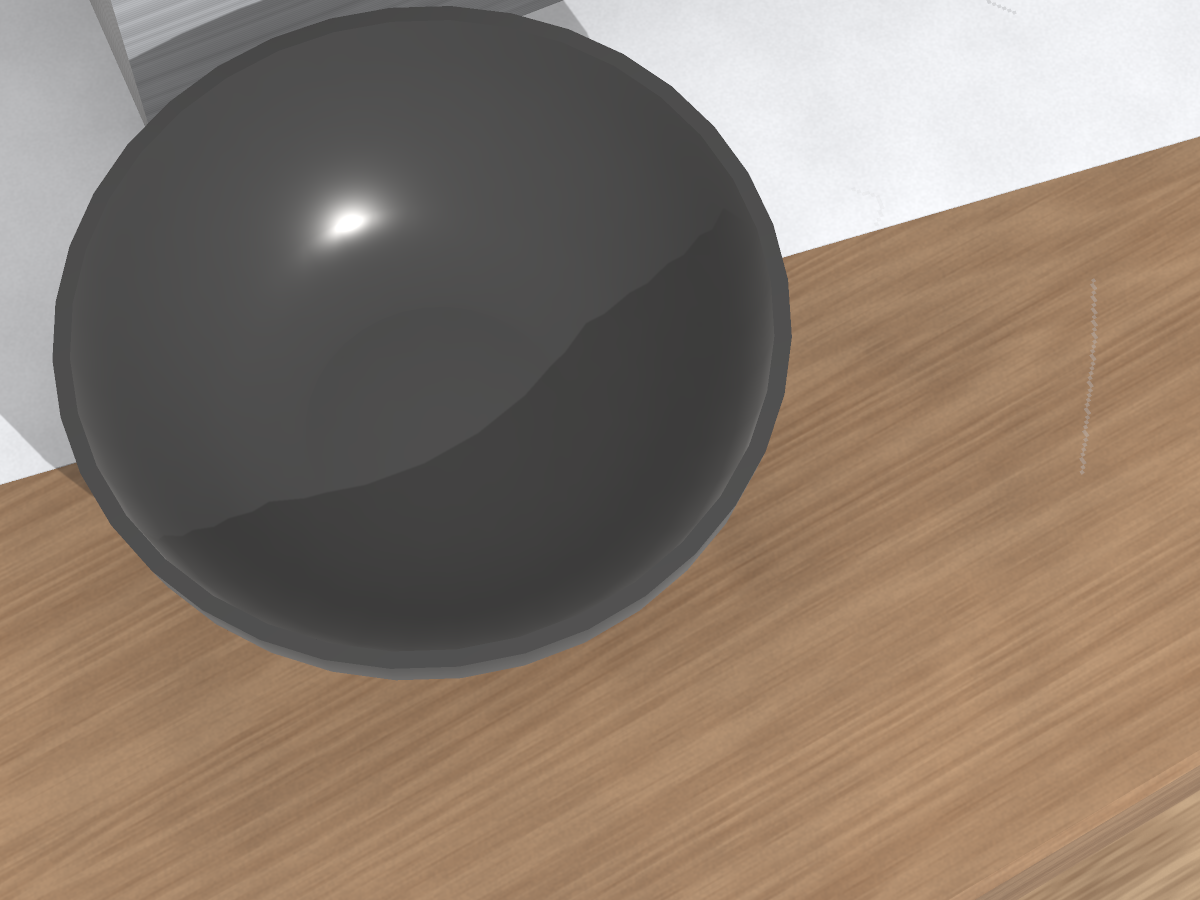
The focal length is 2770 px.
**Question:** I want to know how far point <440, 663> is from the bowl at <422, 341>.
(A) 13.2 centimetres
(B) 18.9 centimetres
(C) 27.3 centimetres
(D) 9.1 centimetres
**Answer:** (D) 9.1 centimetres

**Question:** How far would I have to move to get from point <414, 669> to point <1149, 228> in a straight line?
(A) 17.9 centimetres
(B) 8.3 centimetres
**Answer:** (A) 17.9 centimetres

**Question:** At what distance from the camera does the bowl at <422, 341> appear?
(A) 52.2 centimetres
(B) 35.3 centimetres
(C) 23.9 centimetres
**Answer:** (A) 52.2 centimetres

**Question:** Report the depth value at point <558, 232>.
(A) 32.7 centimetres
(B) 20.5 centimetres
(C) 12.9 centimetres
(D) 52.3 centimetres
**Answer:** (D) 52.3 centimetres

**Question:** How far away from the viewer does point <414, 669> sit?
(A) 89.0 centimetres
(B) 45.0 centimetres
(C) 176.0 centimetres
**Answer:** (B) 45.0 centimetres

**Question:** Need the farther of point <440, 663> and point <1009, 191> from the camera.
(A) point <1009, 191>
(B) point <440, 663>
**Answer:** (A) point <1009, 191>

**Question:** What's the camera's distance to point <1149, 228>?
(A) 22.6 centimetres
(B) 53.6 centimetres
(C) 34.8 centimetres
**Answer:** (B) 53.6 centimetres

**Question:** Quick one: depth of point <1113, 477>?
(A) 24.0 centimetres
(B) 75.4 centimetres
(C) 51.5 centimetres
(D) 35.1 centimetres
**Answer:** (C) 51.5 centimetres

